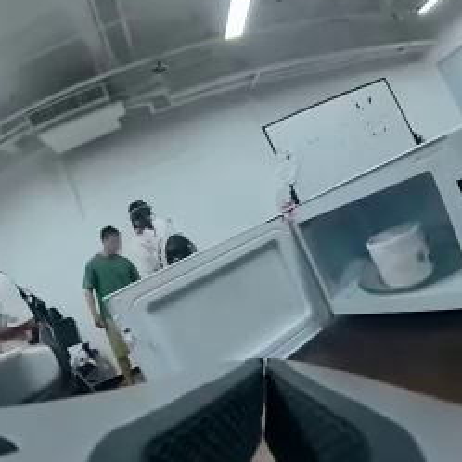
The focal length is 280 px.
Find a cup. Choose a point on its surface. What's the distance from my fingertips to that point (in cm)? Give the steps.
Where the fingertips would meet: at (248, 355), depth ~ 10.7 cm
Cup: at (397, 251), depth ~ 42.7 cm
Forward = object depth - fingertip depth = 42.7 - 10.7 = 32.0 cm
Right of the fingertips ~ 21.9 cm
Down from the fingertips ~ -0.8 cm
Straight-line distance = sqrt(forward**2 + right**2 + down**2) = sqrt(32.0**2 + 21.9**2 + (-0.8)**2) = 38.8 cm
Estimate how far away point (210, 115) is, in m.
3.566
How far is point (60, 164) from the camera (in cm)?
306.4
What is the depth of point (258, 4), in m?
3.190
